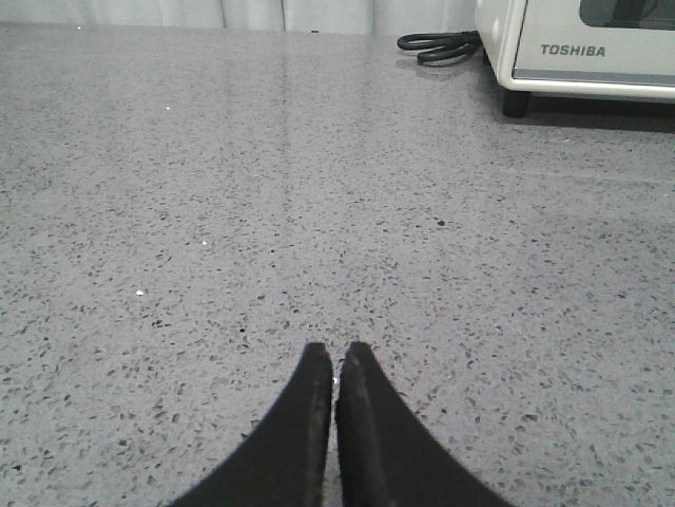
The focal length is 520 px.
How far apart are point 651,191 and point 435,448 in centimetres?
28.0

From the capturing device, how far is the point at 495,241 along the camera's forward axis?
252mm

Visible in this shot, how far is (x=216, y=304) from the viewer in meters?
0.212

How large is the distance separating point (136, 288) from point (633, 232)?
0.774ft

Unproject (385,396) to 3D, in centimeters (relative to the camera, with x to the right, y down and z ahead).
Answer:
(0.8, 2.7, 8.5)

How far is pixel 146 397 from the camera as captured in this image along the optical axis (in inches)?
6.82

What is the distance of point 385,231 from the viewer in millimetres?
259

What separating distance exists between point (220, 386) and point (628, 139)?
31.5 cm

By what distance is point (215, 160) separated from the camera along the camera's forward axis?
326 mm

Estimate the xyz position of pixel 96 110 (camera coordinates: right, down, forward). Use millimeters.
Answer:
(-184, -91, 397)

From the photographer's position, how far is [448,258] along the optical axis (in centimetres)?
24.0

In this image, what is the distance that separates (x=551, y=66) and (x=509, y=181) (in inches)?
4.04

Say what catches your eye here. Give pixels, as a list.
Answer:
- black cable (437,44)

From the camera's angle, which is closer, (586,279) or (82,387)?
(82,387)

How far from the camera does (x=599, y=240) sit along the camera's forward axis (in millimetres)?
253

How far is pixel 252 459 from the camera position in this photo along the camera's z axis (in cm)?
6.7

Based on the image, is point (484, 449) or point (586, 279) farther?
point (586, 279)

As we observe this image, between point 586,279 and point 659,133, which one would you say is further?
point 659,133
